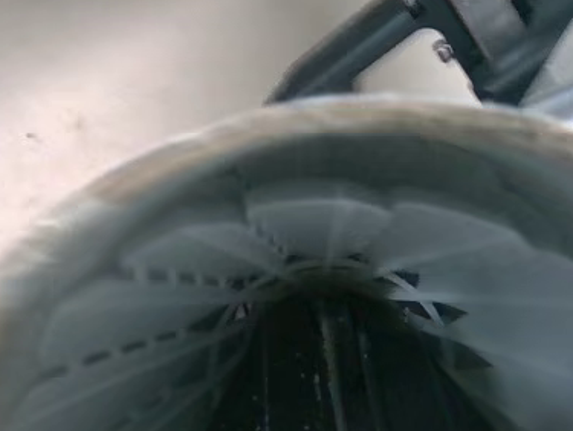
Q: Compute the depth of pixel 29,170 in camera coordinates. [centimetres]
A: 16.5 cm
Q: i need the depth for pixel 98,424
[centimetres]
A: 6.2 cm
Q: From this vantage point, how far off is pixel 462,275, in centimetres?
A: 7.1 cm
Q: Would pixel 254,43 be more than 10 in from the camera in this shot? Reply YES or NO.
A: NO
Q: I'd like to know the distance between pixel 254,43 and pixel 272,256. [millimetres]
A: 138 mm
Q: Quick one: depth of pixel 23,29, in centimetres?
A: 17.0 cm
